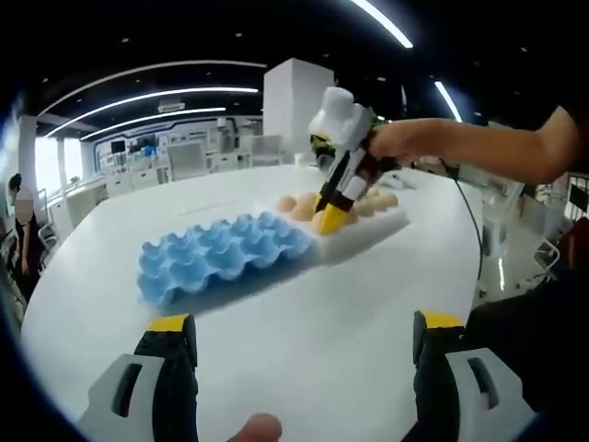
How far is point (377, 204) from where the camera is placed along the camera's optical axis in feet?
1.24

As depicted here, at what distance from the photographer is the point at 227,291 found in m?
0.21

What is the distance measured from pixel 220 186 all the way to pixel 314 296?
639mm

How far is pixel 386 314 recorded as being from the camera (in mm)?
181

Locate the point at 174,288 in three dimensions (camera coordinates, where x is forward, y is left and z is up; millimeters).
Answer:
(166, 133, -67)

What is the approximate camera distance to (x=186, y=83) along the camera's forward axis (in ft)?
10.12

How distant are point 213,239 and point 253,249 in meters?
0.07

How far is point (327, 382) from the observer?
11.7 centimetres

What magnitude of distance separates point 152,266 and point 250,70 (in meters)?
4.91

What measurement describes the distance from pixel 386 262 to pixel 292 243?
14.6 cm

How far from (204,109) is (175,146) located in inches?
196.59

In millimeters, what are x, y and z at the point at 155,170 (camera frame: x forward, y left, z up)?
(1948, 1882, 702)

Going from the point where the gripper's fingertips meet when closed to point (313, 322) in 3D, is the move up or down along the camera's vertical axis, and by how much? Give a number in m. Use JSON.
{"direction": "down", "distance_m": 0.047}

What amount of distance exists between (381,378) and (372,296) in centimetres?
10.7

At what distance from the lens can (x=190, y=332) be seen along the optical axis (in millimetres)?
85

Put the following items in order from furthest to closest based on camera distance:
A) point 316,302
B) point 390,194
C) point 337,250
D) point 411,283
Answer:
point 390,194 → point 337,250 → point 411,283 → point 316,302

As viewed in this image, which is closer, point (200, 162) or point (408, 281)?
point (408, 281)

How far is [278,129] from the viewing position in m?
3.37

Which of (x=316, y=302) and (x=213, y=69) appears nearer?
(x=316, y=302)

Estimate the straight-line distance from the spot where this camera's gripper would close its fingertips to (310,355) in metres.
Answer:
0.07

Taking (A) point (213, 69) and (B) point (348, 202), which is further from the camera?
(A) point (213, 69)

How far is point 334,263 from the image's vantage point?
10.71 inches

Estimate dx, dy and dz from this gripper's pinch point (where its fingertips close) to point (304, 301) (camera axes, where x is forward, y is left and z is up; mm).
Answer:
(80, -6, -34)

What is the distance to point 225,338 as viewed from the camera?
0.15 m

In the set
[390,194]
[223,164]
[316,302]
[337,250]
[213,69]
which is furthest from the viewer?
[213,69]

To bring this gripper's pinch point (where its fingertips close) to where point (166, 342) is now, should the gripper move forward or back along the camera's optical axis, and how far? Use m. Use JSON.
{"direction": "back", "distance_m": 0.062}

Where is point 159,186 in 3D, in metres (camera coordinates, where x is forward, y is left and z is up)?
(0.793, 0.723, 0.196)
